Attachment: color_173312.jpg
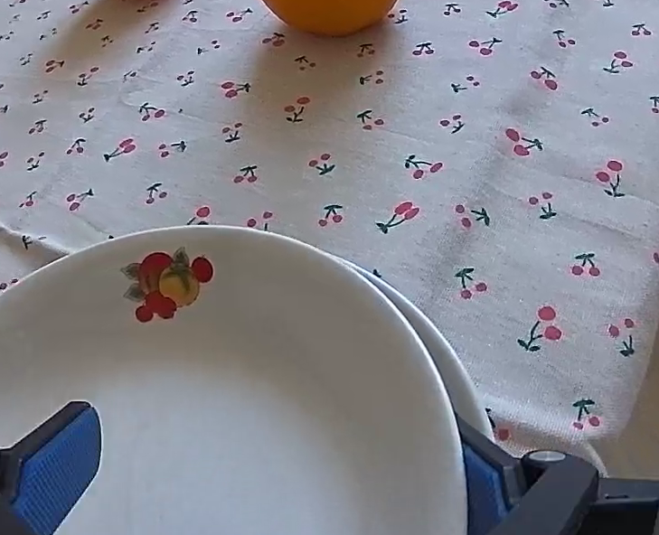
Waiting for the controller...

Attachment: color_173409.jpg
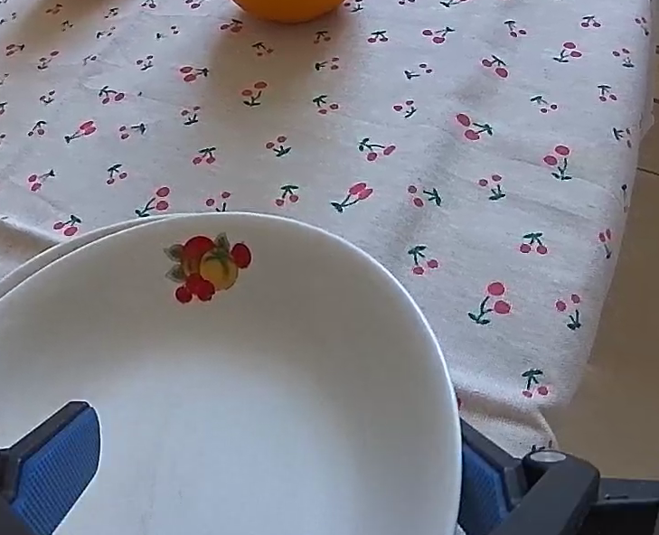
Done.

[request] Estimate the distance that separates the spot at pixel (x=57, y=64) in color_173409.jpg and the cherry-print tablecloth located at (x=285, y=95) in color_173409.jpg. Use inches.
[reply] I'd say 6.2 in.
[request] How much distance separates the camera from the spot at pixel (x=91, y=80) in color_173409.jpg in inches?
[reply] The depth is 14.0 in.
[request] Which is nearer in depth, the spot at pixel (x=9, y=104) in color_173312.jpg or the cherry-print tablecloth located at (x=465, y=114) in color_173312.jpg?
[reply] Looks like the cherry-print tablecloth located at (x=465, y=114) in color_173312.jpg.
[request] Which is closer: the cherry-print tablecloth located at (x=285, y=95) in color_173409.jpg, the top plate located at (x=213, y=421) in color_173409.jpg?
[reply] the top plate
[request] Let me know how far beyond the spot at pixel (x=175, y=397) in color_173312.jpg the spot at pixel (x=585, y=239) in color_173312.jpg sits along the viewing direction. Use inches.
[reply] 2.8 in behind.
